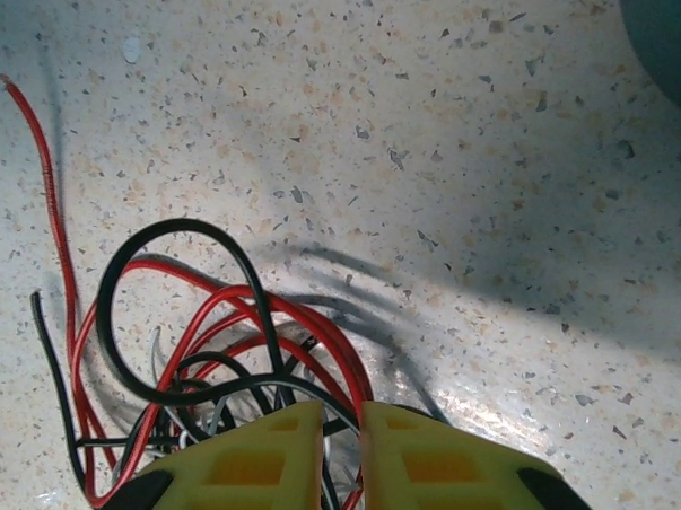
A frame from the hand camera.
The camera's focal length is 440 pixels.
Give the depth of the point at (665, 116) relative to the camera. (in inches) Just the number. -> 3.9
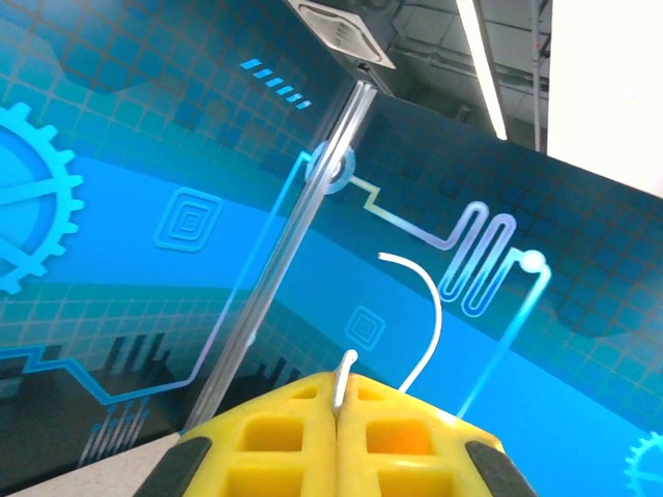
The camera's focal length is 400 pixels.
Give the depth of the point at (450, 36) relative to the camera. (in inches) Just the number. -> 145.3
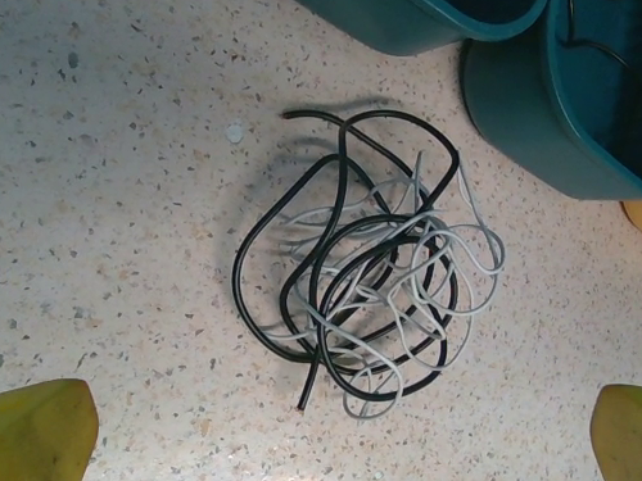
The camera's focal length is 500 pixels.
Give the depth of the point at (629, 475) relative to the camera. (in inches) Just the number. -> 3.2
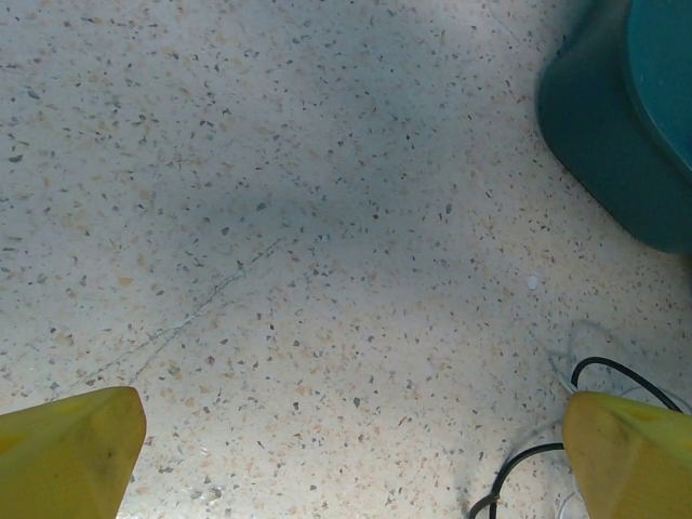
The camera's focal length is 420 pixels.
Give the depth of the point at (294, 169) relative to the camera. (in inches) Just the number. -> 7.5
